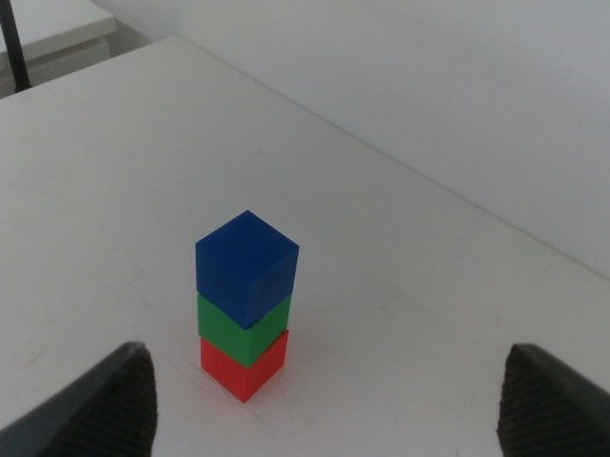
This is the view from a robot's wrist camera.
viewer distance to the spot at pixel x=520, y=23: 0.56 m
foreground pick, the spot at pixel x=261, y=269 vs the spot at pixel x=486, y=48: the spot at pixel x=261, y=269
lens-to-spot at pixel x=130, y=396 distance: 0.10 m
depth order the spot at pixel x=336, y=403 vs the spot at pixel x=32, y=45 - farther: the spot at pixel x=32, y=45
depth of the spot at pixel x=57, y=192: 0.62 m
the spot at pixel x=336, y=403 distance from the spot at pixel x=261, y=269: 0.18 m
